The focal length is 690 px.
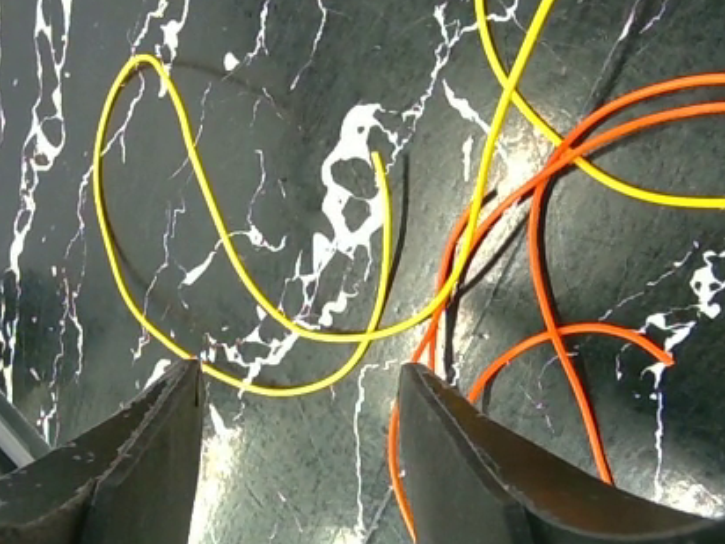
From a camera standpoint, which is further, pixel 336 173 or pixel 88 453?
pixel 336 173

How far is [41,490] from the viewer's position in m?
0.077

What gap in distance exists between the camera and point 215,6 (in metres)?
0.227

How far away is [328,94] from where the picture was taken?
206mm

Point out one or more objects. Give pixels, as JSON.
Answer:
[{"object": "orange cable", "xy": [537, 245]}, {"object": "yellow cable", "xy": [254, 287]}]

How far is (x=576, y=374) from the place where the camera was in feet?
0.569

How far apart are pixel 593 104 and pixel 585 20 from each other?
0.020 m

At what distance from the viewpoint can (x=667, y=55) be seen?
0.157 meters

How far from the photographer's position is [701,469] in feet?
0.528

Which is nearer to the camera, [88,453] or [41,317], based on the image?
[88,453]

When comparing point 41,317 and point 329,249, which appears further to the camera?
point 41,317

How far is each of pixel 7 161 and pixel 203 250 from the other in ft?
0.431

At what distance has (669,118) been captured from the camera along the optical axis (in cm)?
15.2

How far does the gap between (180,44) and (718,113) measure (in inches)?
6.66

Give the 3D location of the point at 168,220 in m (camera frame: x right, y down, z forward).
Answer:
(-0.072, -0.019, 0.249)

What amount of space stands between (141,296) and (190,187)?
5.1 centimetres

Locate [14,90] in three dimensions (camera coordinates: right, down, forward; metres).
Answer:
(-0.155, -0.081, 0.296)

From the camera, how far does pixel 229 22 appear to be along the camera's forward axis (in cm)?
22.4
